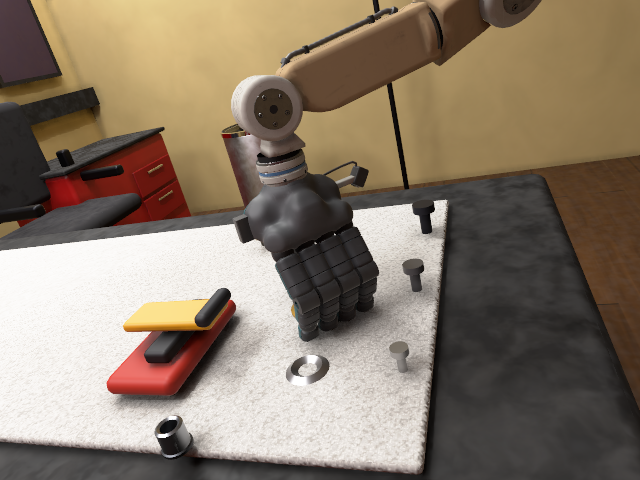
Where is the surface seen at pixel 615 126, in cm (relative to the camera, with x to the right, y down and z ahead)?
(169.7, -65.2, 272.9)

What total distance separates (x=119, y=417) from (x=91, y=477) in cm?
6.9

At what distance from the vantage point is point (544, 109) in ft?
9.15

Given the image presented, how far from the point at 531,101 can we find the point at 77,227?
8.258 ft

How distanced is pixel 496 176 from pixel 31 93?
10.120ft

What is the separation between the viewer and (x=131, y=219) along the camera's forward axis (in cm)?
274.3

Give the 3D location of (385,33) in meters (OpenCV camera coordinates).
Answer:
(0.075, -0.236, 0.542)

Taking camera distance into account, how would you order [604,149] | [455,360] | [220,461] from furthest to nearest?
[604,149], [455,360], [220,461]

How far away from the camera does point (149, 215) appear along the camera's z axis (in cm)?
287.6

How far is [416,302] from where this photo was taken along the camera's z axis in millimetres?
615

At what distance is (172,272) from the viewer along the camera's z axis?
0.89 m

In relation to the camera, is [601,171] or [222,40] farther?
[222,40]

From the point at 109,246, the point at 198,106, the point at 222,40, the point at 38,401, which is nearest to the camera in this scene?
the point at 38,401

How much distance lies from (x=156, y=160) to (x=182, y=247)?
2169mm

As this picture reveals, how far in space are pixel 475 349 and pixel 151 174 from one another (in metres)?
2.73

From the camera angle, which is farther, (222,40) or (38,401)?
(222,40)

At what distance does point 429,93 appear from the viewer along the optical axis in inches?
114.94

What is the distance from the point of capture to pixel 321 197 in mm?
581

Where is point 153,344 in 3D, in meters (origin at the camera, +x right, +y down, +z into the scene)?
(-0.202, 0.127, 0.577)

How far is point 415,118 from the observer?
118.48 inches

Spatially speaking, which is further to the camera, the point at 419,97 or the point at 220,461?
the point at 419,97

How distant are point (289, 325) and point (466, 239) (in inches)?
12.98

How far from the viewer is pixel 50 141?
326.2 centimetres
